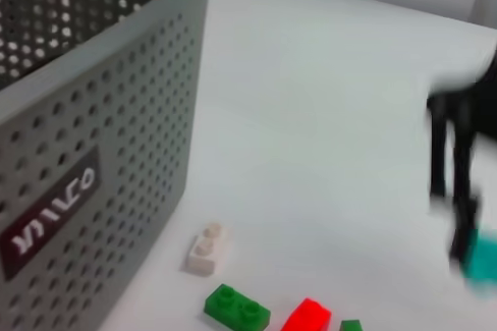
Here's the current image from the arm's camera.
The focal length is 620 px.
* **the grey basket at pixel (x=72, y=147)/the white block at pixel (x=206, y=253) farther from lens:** the white block
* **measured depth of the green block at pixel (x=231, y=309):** 32 cm
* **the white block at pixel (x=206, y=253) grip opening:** 2 cm
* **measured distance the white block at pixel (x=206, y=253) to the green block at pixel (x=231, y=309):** 4 cm
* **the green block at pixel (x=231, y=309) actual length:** 3 cm
